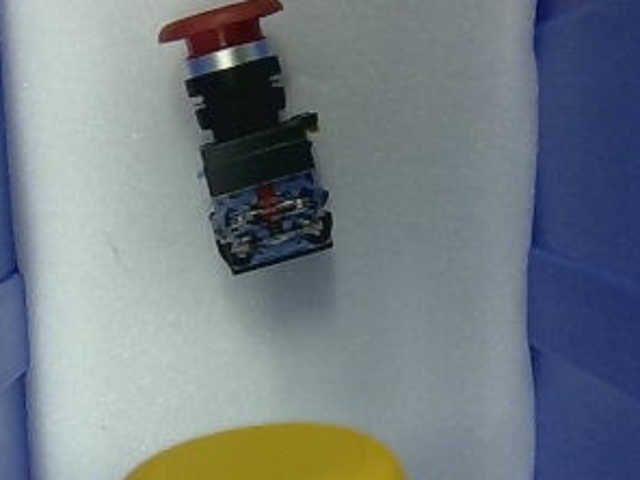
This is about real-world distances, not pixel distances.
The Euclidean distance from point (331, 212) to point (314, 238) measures 3.0 centimetres.
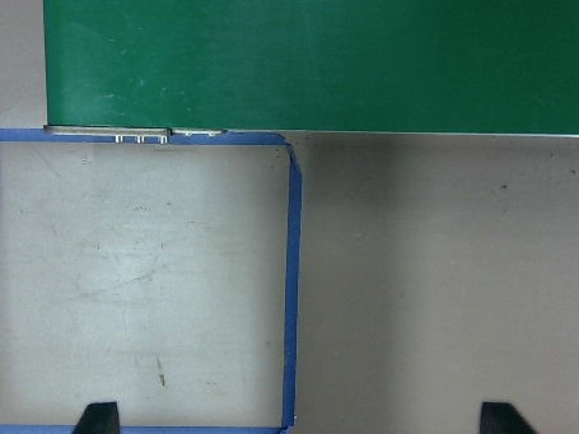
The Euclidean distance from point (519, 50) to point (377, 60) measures 8.8 centimetres.
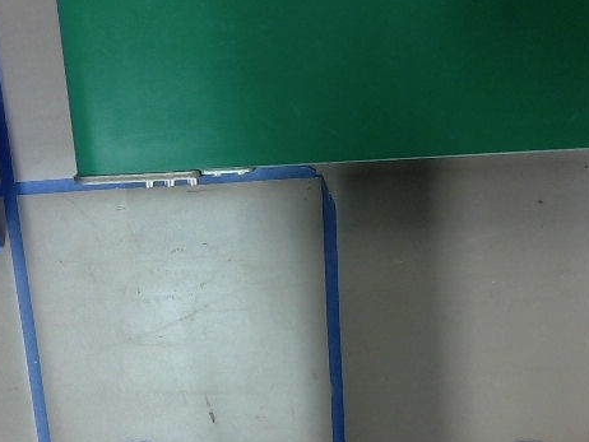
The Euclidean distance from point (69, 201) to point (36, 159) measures 3.8 centimetres.
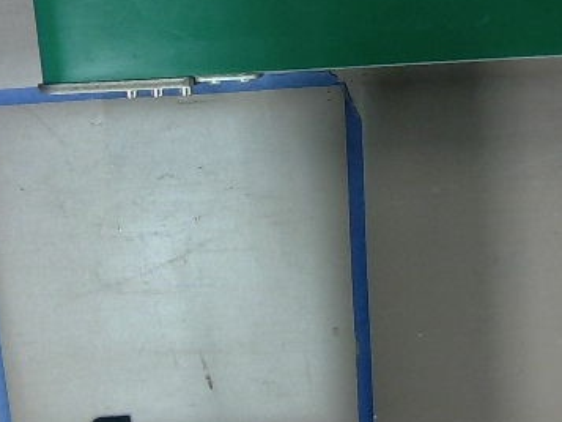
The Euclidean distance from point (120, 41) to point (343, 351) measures 24.2 centimetres.
